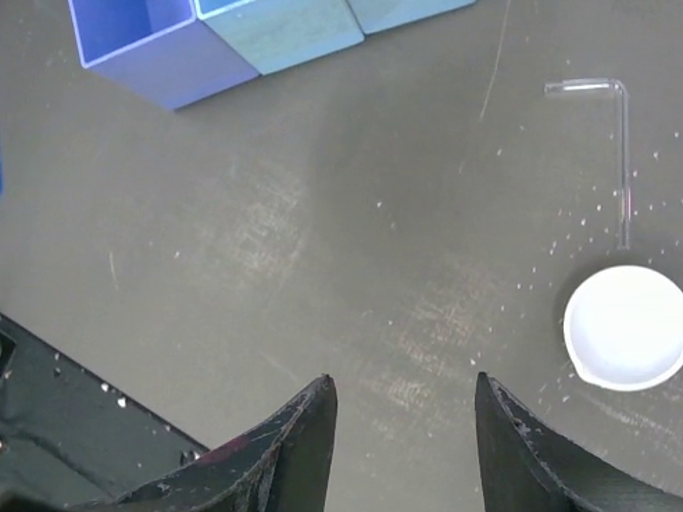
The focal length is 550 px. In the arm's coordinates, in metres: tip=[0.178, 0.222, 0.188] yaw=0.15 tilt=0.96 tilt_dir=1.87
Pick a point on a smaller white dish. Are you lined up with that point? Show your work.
Smaller white dish: pixel (630, 325)
Spot straight below the gripper: (471, 370)
Offset right in the image ~ 0.088 m
Offset up in the image ~ 0.025 m
Image right, in the arm's axes = (cos(yaw), sin(yaw)) = (cos(0.15), sin(0.15)) = (0.989, 0.149)
Image up, in the arm's axes = (-sin(yaw), cos(yaw)) = (-0.149, 0.989)
Move = offset right * image right + offset up * image up = 0.088 * (0.989, 0.149) + 0.025 * (-0.149, 0.989) = (0.083, 0.038) m
New position = tip + move = (0.178, 0.222) + (0.083, 0.038) = (0.261, 0.260) m
Distance to move = sqrt(0.083**2 + 0.038**2) = 0.091 m
Lined up (within 0.02 m)? 0.091 >= 0.02, so no
